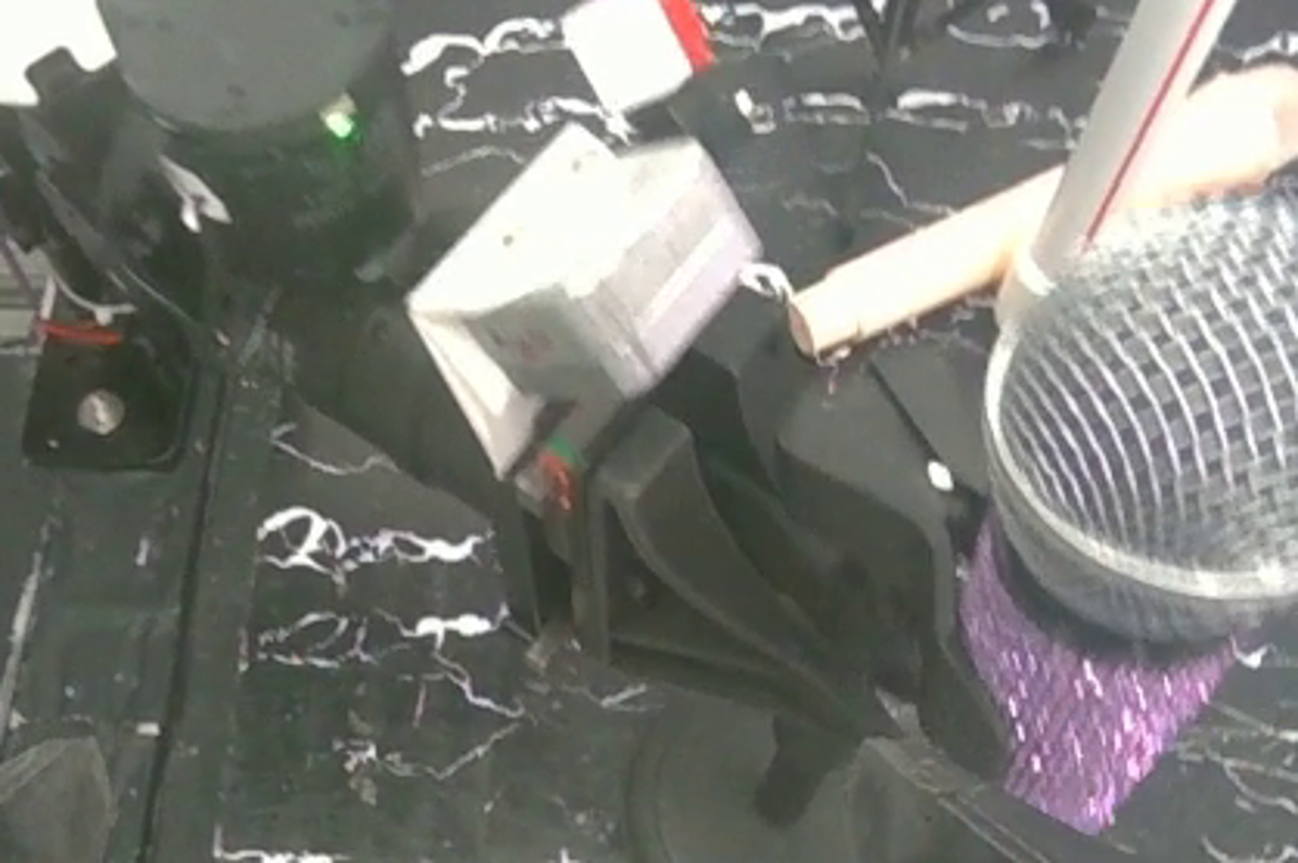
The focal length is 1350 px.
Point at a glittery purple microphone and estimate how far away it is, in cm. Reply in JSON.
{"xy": [1209, 386], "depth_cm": 16.1}
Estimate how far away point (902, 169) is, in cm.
59.9
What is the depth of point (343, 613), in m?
0.538
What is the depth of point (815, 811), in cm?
48.9
